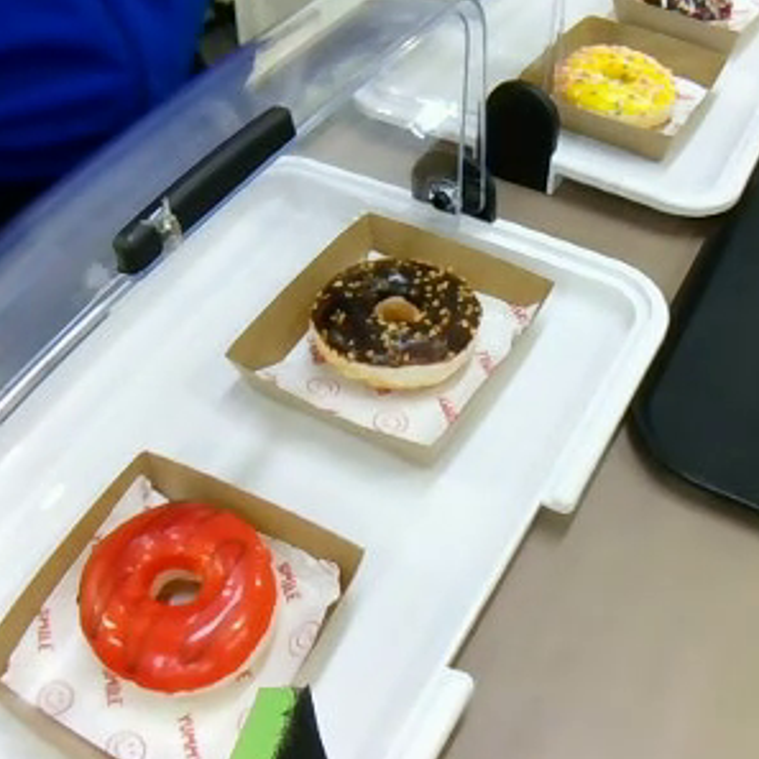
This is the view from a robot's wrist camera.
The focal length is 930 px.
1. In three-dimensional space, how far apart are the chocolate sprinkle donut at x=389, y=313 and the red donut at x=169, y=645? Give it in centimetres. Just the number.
23.0
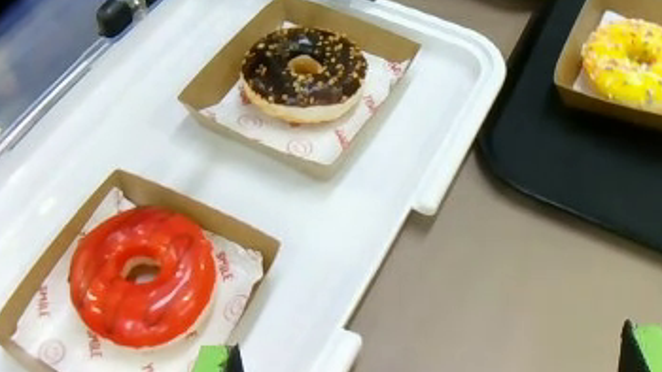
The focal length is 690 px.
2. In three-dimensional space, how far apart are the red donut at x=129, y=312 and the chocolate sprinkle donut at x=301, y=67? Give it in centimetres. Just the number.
23.2
